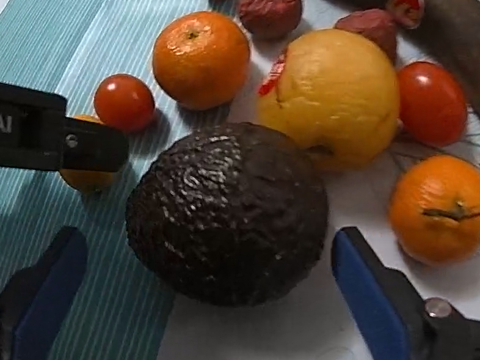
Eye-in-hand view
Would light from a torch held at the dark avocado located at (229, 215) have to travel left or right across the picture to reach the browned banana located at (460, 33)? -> right
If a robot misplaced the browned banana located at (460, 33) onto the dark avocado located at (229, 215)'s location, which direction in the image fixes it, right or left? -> right
